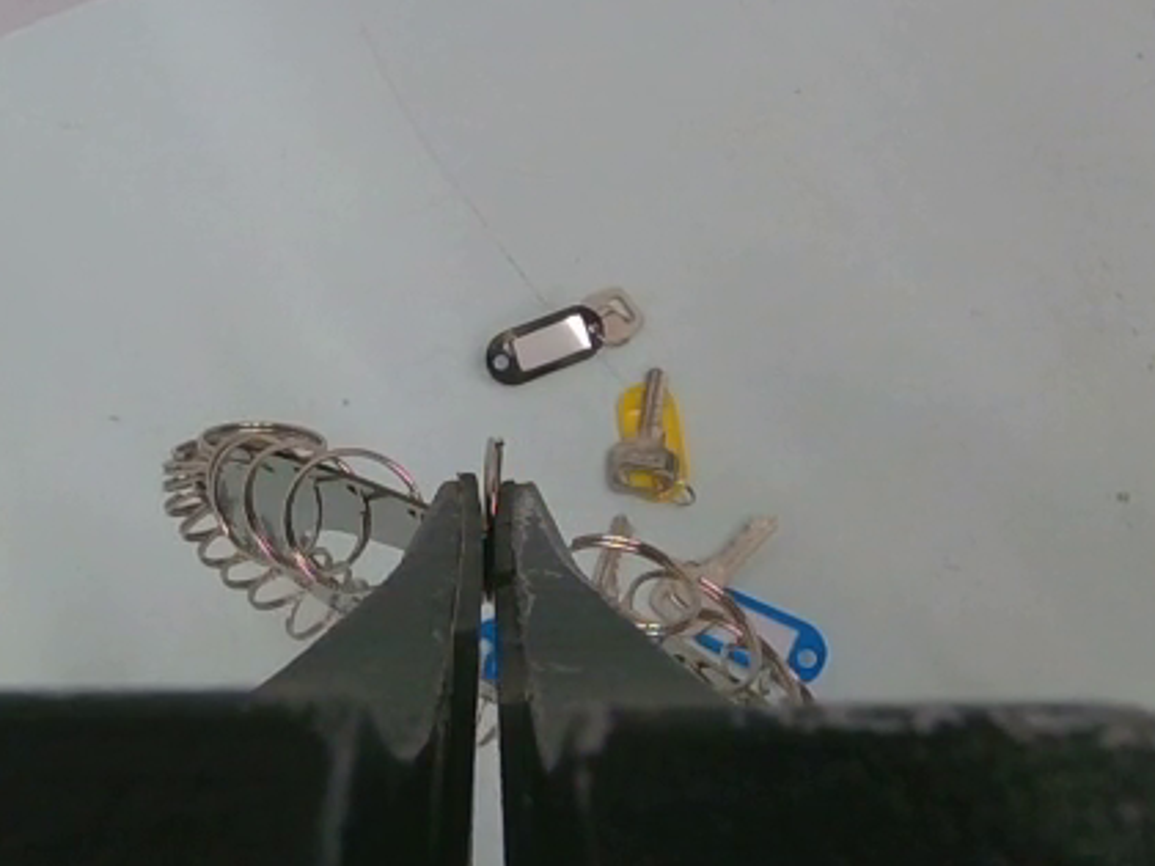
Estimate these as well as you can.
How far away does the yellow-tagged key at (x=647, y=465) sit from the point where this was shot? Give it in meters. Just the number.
0.398

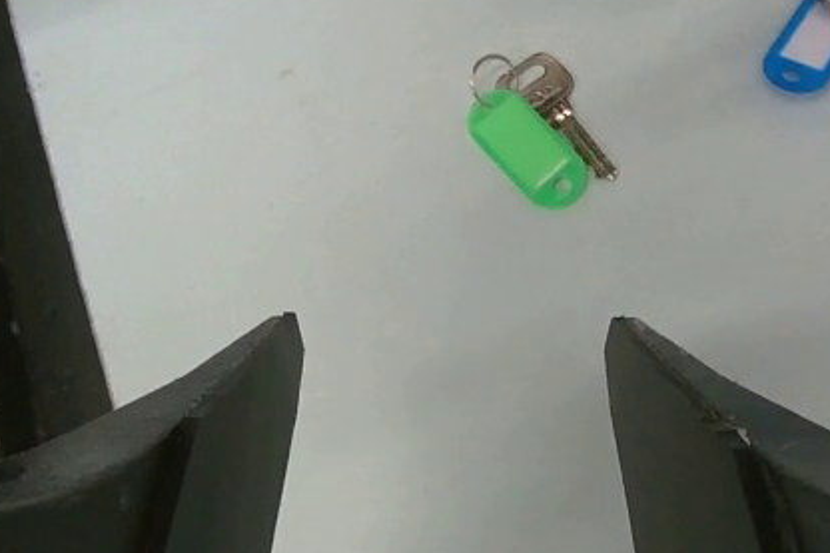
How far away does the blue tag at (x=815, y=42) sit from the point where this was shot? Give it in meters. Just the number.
0.256

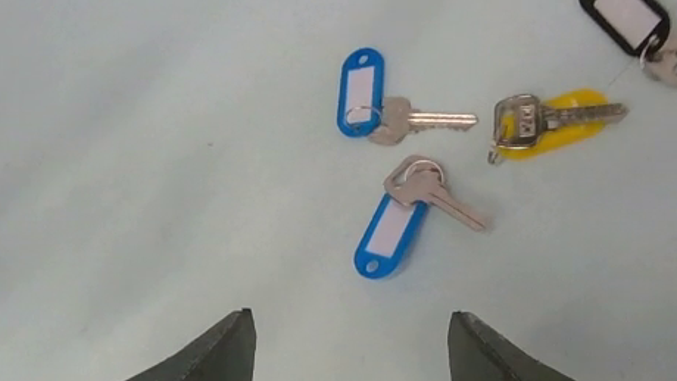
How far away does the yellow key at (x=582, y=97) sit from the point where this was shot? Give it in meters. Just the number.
0.245

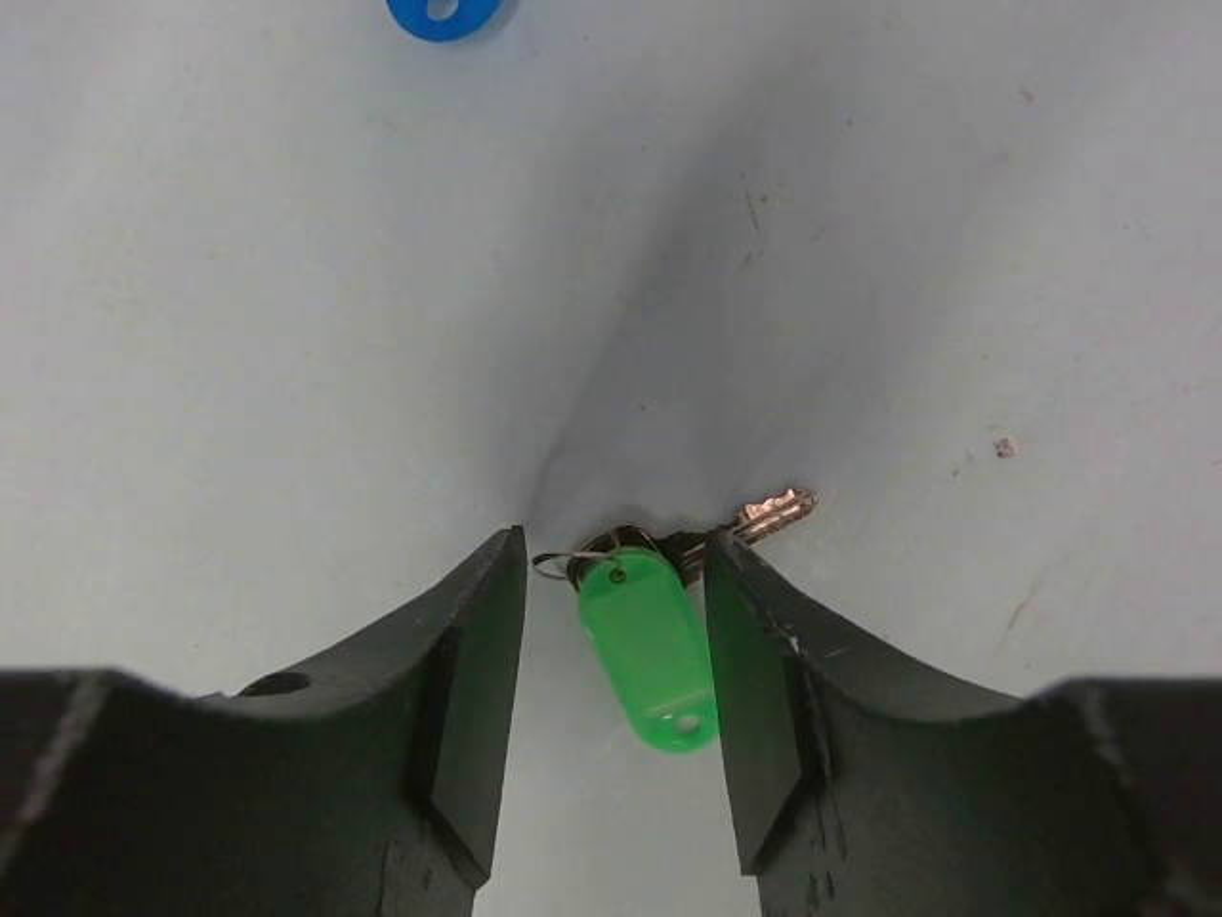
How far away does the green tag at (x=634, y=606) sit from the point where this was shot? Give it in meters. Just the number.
0.154

